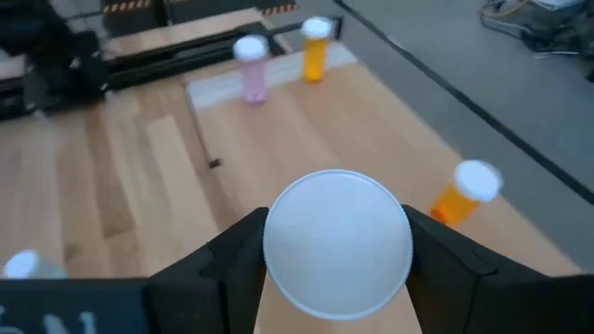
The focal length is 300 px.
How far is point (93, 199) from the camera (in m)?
0.403
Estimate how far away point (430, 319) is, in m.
0.079
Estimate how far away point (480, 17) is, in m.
2.530
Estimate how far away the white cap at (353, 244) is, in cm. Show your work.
Physical size ~ 4.3 cm
Opposite edges: (264, 244), (412, 244)
Apparent size = 412 - 264 = 148 px
Distance = focal length * physical size / apparent size = 300 * 4.3 / 148 = 8.7 cm
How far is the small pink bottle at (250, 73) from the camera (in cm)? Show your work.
Physical size ~ 6.4 cm
Opposite edges: (250, 35), (250, 103)
Apparent size = 103 - 35 = 68 px
Distance = focal length * physical size / apparent size = 300 * 6.4 / 68 = 28.2 cm
